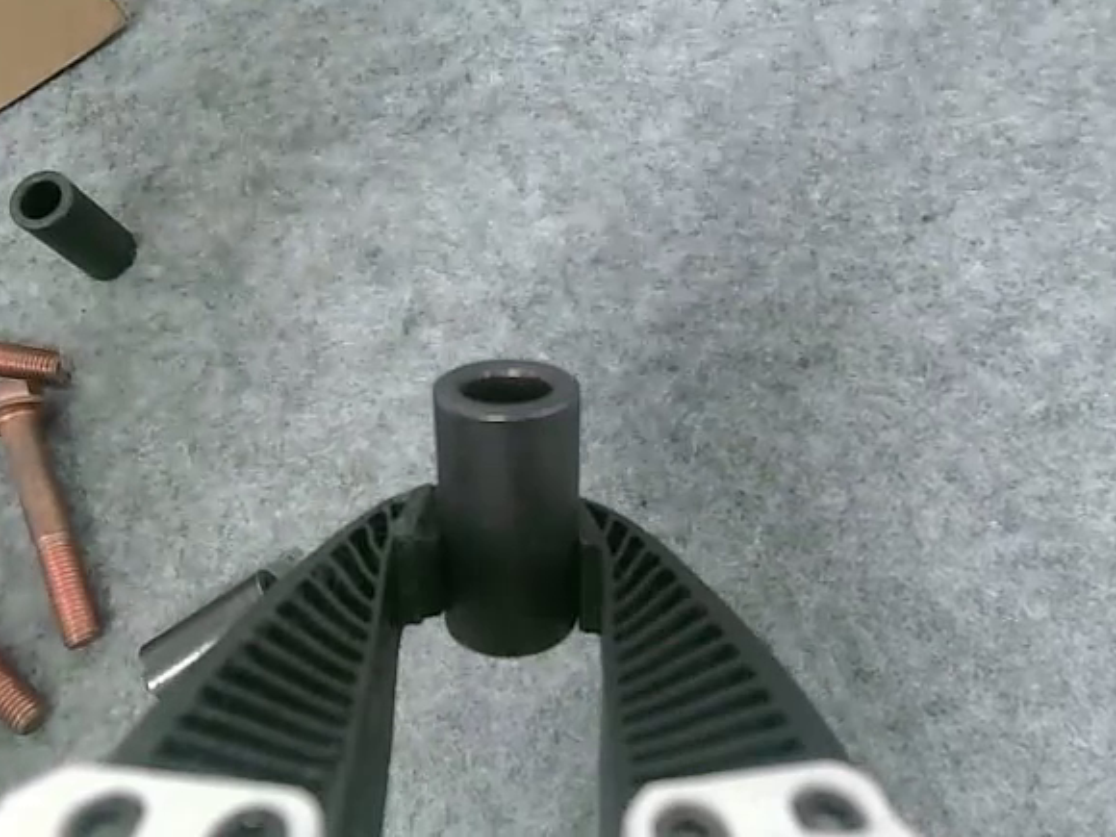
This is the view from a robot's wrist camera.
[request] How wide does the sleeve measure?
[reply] About 0.019 metres, judging by the image.
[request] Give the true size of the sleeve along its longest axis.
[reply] It comes to about 0.041 metres.
